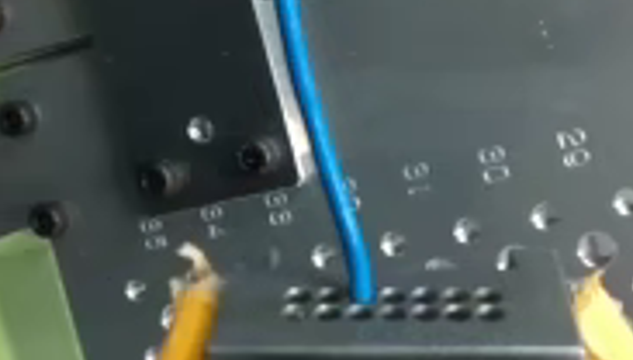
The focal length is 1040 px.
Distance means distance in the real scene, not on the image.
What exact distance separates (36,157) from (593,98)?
6.21 inches

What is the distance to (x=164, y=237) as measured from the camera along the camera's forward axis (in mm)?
291

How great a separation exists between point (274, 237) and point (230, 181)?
1.9 centimetres

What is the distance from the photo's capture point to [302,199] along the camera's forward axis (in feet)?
0.892

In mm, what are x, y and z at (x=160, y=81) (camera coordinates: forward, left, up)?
(277, 41, 26)

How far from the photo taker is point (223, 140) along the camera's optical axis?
0.893 feet

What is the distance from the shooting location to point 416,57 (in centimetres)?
25.2

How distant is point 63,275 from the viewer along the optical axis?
0.307 meters

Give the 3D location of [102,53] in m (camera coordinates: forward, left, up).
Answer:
(0.284, 0.057, 0.034)

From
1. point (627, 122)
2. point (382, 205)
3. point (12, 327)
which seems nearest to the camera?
point (627, 122)

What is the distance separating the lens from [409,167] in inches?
10.18

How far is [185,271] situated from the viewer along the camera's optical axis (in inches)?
11.44

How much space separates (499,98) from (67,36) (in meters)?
0.121

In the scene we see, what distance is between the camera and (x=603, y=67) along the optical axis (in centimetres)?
23.5

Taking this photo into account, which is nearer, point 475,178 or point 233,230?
point 475,178

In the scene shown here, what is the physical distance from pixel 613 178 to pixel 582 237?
0.053 feet

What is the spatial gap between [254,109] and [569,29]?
0.268 ft

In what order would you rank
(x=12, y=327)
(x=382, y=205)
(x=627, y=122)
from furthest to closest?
(x=12, y=327) > (x=382, y=205) > (x=627, y=122)

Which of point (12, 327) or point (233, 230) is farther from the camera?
point (12, 327)

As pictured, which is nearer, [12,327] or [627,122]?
[627,122]

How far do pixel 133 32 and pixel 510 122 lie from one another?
0.103 metres

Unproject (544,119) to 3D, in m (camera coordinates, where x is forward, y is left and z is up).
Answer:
(0.243, -0.054, 0.014)

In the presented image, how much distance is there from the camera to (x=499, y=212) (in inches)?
9.92
